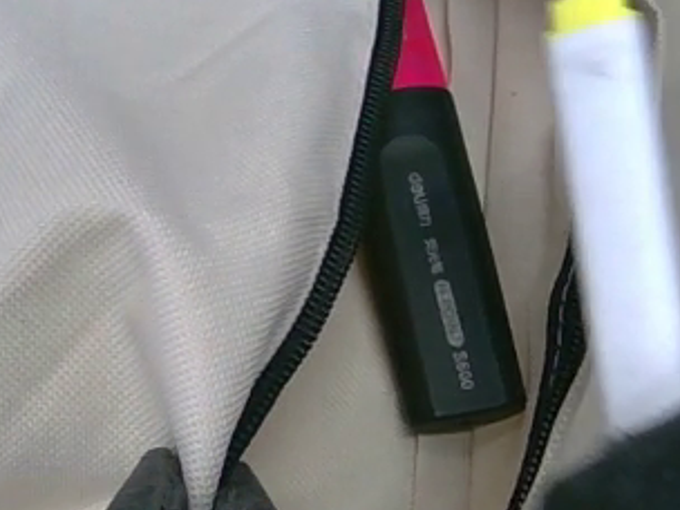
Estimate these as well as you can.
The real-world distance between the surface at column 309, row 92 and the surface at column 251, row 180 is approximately 22 mm.
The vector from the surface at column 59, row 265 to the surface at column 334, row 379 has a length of 63 mm.
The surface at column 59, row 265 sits 174 mm from the camera.
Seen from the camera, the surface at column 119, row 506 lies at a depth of 115 mm.
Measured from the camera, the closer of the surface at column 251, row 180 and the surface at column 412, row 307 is the surface at column 251, row 180.
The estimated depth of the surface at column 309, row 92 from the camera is 186 mm.
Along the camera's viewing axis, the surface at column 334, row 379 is 204 mm out.
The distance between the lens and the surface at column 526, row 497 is 203 mm.
